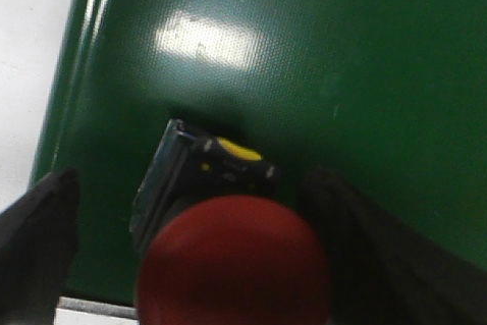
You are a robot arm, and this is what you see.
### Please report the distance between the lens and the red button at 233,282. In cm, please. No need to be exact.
10 cm

